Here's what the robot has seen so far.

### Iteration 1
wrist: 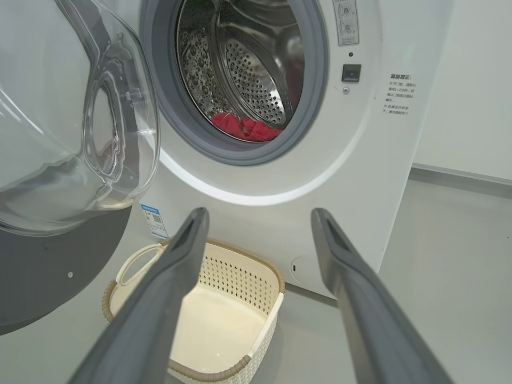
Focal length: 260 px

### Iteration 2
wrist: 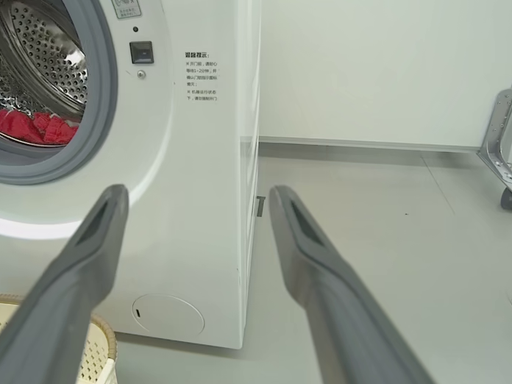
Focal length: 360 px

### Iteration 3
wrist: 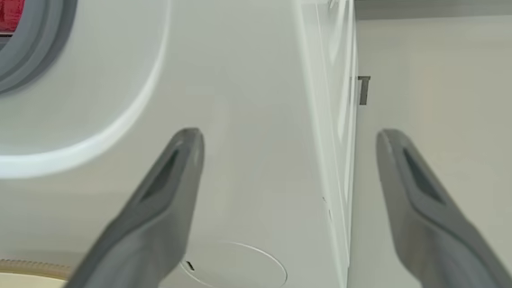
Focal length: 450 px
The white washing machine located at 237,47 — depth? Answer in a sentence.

The white washing machine located at 237,47 sits about 25.4 cm away.

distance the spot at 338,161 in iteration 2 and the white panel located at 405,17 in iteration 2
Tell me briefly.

Looks like 39.4 cm.

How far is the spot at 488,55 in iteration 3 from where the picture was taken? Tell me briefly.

Estimated at 74.3 cm.

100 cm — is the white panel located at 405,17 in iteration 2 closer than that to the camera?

yes

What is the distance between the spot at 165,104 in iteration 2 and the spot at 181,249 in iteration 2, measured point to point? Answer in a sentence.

I'd say 17.8 cm.

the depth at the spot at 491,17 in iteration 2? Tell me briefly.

78.0 cm from the camera.

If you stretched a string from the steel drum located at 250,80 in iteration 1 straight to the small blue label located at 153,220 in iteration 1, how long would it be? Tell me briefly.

Somewhere around 46.8 cm.

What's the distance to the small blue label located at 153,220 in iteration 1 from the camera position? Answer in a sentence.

It's 66.2 cm away.

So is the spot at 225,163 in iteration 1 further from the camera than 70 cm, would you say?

no

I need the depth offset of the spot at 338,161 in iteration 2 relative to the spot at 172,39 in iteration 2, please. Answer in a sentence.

I'd say 76.9 cm.

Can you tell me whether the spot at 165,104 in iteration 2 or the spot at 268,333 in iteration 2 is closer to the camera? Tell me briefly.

the spot at 165,104 in iteration 2

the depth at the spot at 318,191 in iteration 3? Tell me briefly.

33.6 cm from the camera.

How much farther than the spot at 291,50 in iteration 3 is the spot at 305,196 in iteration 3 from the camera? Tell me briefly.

Approximately 9.2 cm.

